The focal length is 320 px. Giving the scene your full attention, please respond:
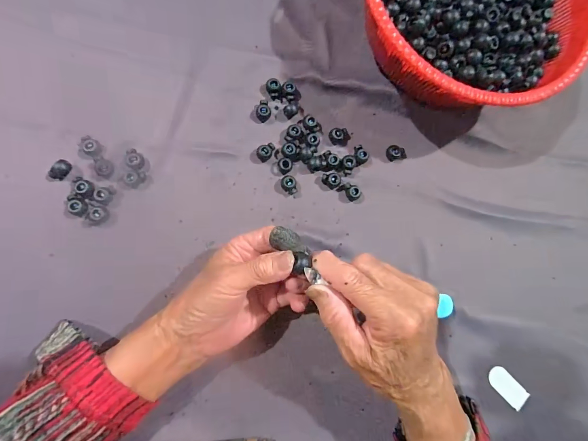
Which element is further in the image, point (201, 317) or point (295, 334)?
point (295, 334)

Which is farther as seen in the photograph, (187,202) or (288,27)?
(288,27)

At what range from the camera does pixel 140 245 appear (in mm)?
300

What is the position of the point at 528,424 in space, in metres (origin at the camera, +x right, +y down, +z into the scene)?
(0.246, 0.214, 0.335)

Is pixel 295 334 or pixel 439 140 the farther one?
pixel 439 140

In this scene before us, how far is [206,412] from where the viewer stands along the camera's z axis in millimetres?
294

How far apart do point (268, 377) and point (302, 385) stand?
34mm

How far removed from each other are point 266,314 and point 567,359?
0.339 meters

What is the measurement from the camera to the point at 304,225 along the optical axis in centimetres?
32.3

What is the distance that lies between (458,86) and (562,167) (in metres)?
0.202

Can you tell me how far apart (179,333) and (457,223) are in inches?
11.72

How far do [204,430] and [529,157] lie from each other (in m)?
0.449

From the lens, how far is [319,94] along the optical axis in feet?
1.116

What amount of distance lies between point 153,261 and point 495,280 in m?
0.362

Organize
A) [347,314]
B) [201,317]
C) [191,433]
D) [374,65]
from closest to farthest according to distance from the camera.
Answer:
[347,314]
[201,317]
[191,433]
[374,65]

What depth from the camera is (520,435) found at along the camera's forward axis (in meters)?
0.334

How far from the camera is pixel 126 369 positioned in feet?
0.781

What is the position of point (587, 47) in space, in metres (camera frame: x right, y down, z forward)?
(0.276, -0.163, 0.299)

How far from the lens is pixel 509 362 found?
0.342 m

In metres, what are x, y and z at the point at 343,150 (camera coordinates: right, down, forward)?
(0.052, -0.075, 0.338)

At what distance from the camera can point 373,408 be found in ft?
1.013

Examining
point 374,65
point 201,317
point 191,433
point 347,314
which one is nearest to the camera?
point 347,314

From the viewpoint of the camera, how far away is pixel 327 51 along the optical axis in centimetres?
34.6
